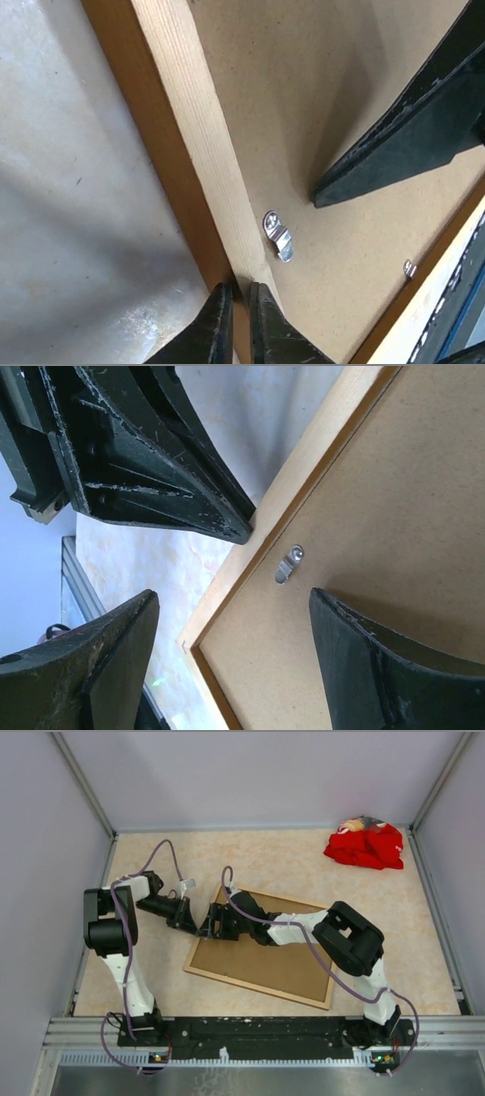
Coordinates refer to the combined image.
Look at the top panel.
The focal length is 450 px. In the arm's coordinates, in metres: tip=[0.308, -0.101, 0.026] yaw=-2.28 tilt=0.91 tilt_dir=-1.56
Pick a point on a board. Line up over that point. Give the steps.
Board: at (291, 82)
Going straight down, the gripper lands at: (241, 295)
Gap right in the image: about 0.029 m
Gap up in the image: about 0.068 m
Image right, in the arm's axes = (cos(yaw), sin(yaw)) = (cos(-2.28), sin(-2.28)) = (-0.651, -0.759)
Image up, in the arm's axes = (-sin(yaw), cos(yaw)) = (0.759, -0.651)
Move = gap right * image right + gap up * image up = 0.029 * (-0.651, -0.759) + 0.068 * (0.759, -0.651) = (0.033, -0.066) m
New position = tip + move = (0.308, -0.101) + (0.033, -0.066) = (0.341, -0.167) m
Length of the move = sqrt(0.033^2 + (-0.066)^2) = 0.074 m
Lined up before the move (within 0.02 m)? 0.074 >= 0.02, so no
